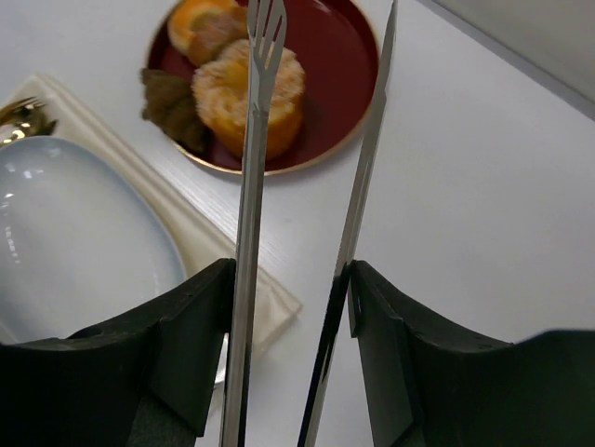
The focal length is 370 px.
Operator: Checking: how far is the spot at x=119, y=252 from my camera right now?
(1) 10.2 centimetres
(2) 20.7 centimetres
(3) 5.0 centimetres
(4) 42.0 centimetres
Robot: (4) 42.0 centimetres
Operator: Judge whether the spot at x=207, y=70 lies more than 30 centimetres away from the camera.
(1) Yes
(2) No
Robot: (1) Yes
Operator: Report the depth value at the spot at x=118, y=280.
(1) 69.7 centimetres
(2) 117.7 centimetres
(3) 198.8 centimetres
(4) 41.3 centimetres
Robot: (4) 41.3 centimetres
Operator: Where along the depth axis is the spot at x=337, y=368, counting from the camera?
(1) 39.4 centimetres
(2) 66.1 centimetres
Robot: (1) 39.4 centimetres
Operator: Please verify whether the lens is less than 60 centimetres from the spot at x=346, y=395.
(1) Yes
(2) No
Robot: (1) Yes
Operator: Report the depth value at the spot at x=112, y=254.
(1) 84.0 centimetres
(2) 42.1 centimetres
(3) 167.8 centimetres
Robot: (2) 42.1 centimetres
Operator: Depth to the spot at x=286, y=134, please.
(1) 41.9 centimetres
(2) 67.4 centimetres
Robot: (1) 41.9 centimetres
